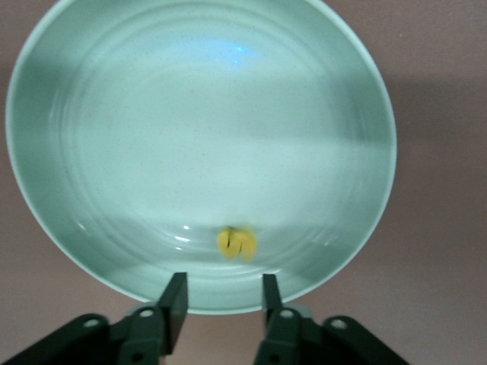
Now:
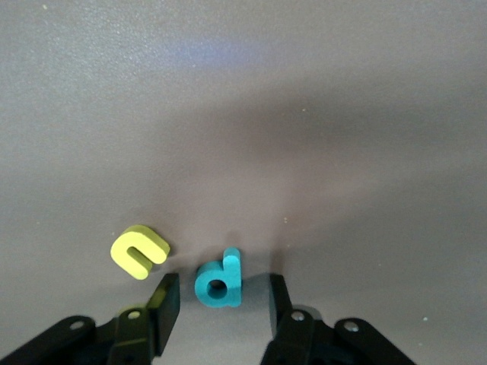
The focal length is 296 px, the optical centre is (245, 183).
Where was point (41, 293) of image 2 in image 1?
out of view
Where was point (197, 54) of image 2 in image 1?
out of view
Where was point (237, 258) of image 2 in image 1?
out of view
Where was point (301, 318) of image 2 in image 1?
on the gripper
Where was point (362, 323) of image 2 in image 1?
on the gripper
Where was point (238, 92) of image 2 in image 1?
out of view
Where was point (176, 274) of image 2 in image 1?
on the gripper
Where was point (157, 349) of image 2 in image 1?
on the gripper
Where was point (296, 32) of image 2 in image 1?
out of view
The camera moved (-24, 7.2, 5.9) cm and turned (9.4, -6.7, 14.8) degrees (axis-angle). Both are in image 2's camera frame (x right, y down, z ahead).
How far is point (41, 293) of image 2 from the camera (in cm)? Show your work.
Match in image 1: out of view, so can't triangulate
Depth by eye ≈ 16.5 cm
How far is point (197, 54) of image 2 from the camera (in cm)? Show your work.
Match in image 1: out of view, so can't triangulate
Depth by eye ≈ 12.4 cm
